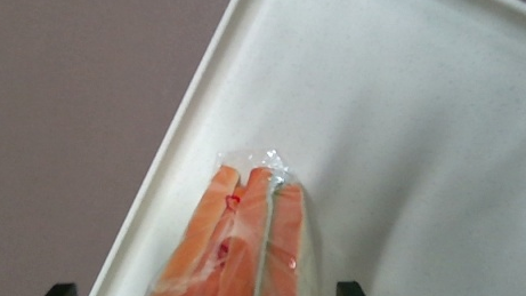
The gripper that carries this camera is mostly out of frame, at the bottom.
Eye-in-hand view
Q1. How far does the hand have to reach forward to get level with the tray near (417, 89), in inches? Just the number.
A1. 1.3

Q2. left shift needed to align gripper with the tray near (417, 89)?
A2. no

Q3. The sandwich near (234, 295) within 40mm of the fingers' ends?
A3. yes

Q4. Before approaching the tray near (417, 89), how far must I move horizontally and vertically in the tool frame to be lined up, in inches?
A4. 3.2 to the right / 2.7 up

